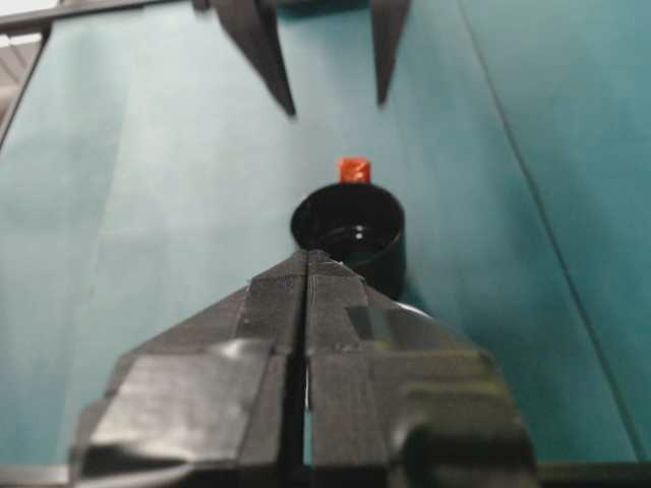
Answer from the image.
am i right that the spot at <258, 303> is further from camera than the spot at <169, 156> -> no
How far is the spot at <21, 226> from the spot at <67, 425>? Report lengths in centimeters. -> 20.9 cm
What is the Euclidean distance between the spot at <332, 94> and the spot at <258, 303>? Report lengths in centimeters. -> 53.5 cm
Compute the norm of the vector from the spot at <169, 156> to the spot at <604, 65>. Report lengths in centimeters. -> 40.2 cm
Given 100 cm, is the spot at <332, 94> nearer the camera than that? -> yes
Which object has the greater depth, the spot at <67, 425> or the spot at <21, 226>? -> the spot at <21, 226>
